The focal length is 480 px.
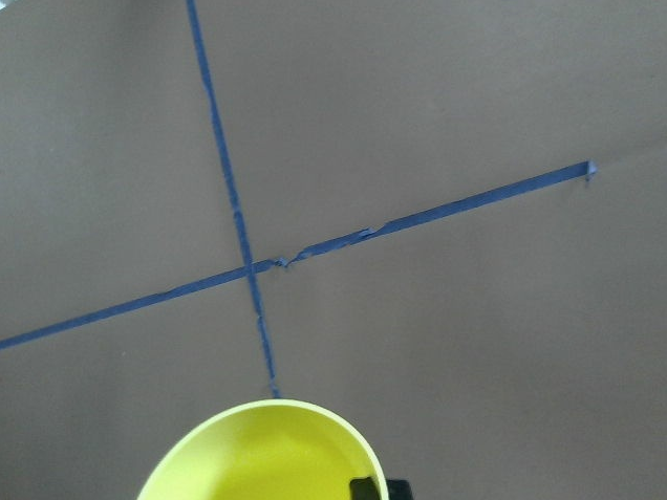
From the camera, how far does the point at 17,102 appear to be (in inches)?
22.87

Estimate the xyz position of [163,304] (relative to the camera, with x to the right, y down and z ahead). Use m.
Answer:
(-0.175, 0.056, 0.498)

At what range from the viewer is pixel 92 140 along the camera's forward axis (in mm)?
539

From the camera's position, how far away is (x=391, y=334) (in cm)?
41.8

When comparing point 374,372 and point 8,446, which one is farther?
point 8,446

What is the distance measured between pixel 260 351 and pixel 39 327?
28.3cm

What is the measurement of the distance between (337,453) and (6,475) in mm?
557

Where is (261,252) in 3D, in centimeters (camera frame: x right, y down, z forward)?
(-6.9, 0.2, 46.3)

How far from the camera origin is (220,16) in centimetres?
49.0

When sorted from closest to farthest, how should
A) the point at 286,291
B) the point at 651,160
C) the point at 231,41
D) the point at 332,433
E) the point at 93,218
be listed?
the point at 332,433 → the point at 651,160 → the point at 286,291 → the point at 231,41 → the point at 93,218

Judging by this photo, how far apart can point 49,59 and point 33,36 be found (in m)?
0.043

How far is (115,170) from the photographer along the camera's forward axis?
1.727 feet

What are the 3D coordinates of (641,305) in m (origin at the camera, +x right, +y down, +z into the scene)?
(0.228, 0.041, 0.357)

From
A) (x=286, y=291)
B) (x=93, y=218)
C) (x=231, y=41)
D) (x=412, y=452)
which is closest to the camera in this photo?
(x=412, y=452)

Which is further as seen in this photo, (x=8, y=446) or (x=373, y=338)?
(x=8, y=446)

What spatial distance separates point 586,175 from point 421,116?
0.460ft

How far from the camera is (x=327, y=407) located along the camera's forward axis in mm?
435

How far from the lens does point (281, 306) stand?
45.4 cm

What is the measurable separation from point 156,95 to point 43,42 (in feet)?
0.609

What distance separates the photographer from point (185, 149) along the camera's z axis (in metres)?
0.498

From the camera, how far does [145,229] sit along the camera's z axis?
510mm

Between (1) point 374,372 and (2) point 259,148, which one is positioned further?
(2) point 259,148

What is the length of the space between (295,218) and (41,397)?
1.201 ft
